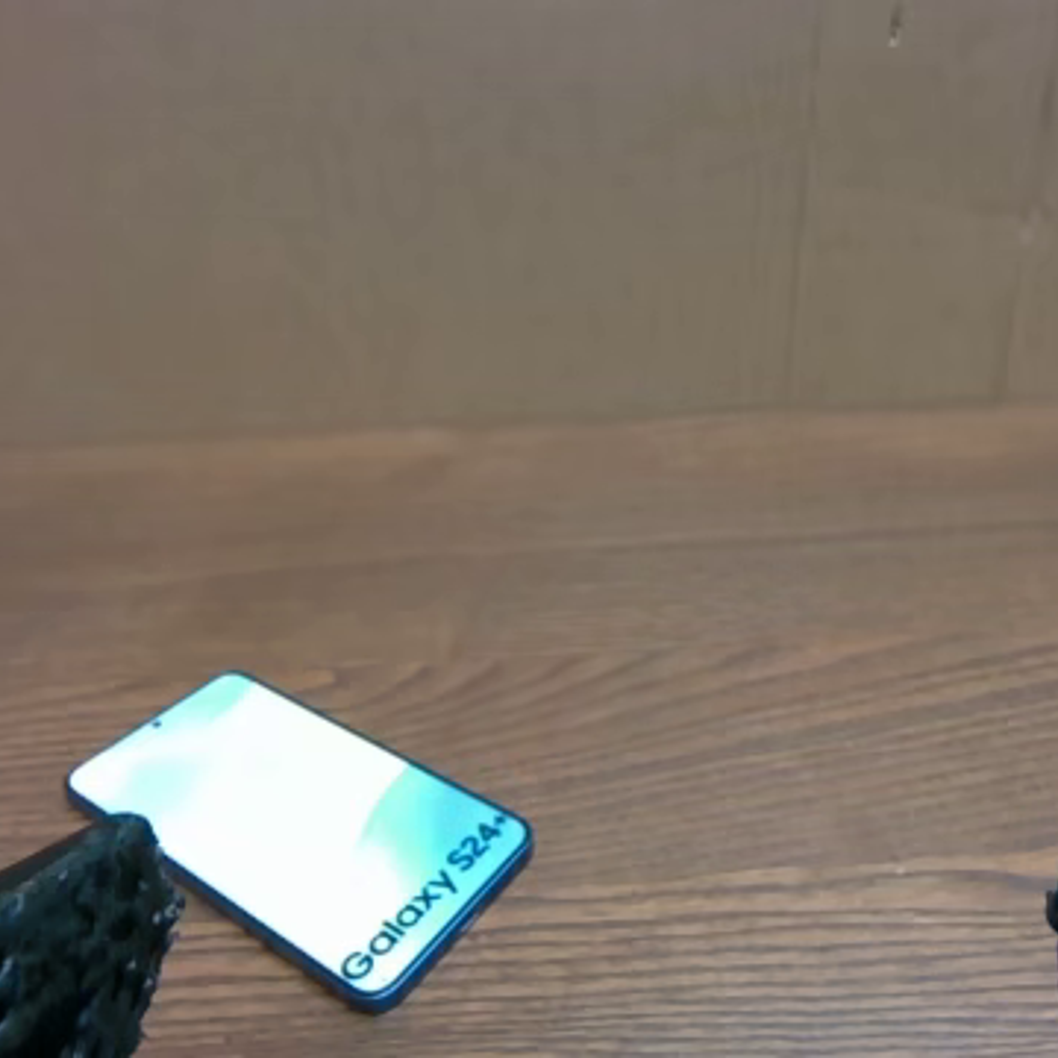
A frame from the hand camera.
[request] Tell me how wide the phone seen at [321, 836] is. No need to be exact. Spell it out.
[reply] seven centimetres
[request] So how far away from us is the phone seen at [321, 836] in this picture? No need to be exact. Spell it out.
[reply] thirty-one centimetres
